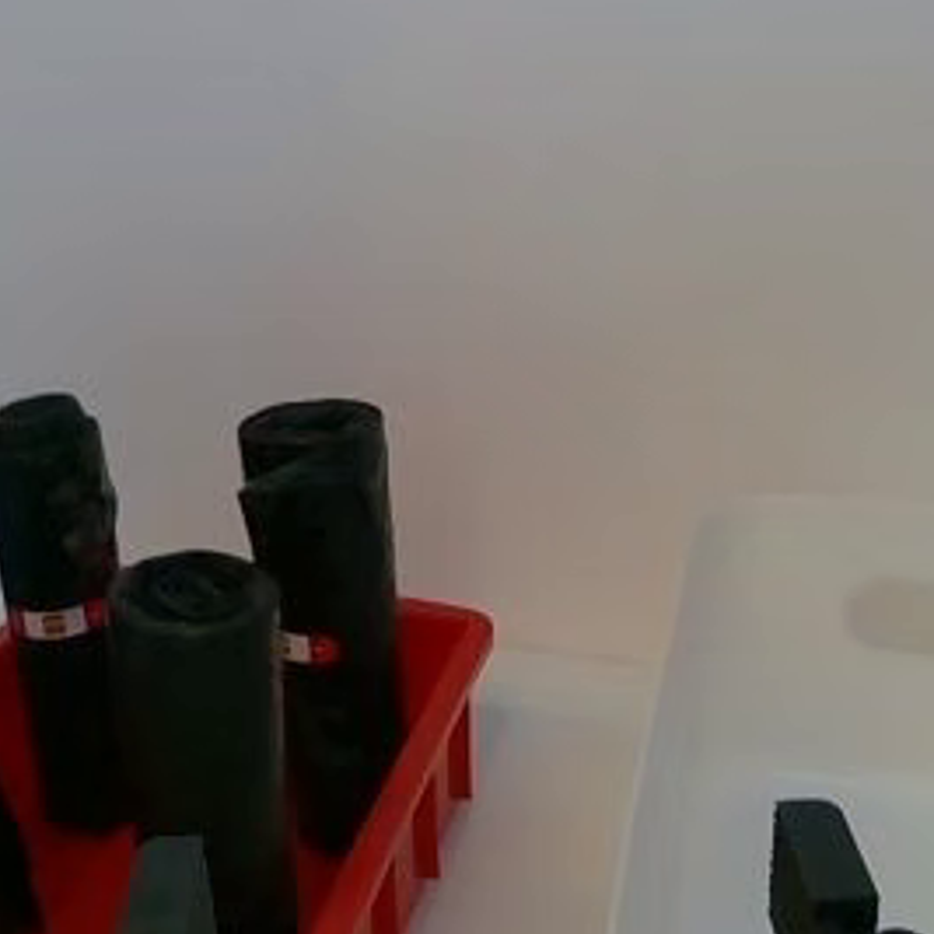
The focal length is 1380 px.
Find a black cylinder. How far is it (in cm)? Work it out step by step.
Location: (190, 613)
Edges: (136, 816), (283, 806)
Apparent span = sqrt((283 - 136)**2 + (816 - 806)**2) = 147 px
Real span ~ 3.7 cm
Distance from the camera = focal length * real span / apparent span = 1380 * 3.7 / 147 = 34.7 cm
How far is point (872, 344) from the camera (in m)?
0.532
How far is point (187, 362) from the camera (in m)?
0.623
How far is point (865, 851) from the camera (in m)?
0.482
